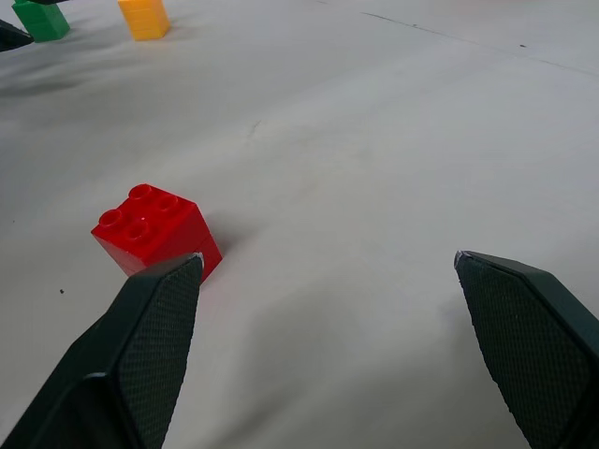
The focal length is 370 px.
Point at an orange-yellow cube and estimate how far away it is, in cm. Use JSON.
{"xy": [146, 18], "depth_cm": 35.8}
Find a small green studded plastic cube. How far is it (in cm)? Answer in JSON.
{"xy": [44, 22], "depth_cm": 39.2}
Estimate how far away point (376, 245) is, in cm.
16.0
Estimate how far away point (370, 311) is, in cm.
13.8
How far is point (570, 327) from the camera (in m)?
0.06
